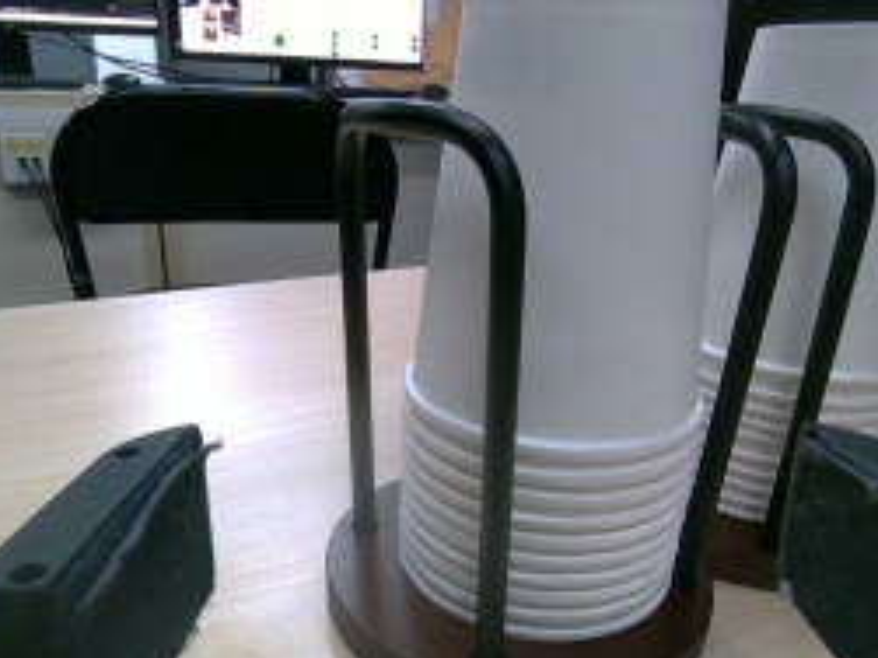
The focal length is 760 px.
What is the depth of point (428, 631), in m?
0.18
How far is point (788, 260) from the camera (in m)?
0.21
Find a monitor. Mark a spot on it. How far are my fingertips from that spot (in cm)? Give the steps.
Where the fingertips would meet: pixel (485, 470), depth ≈ 11.4 cm
Monitor: pixel (302, 36), depth ≈ 172.9 cm
Ahead = object depth - fingertip depth = 172.9 - 11.4 = 161.5 cm
Right of the fingertips ≈ -27.9 cm
Down from the fingertips ≈ -88.5 cm
Total distance = √(ahead² + right² + down²) = √(161.5² + (-27.9)² + (-88.5)²) = 186.3 cm
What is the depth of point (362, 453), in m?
0.21
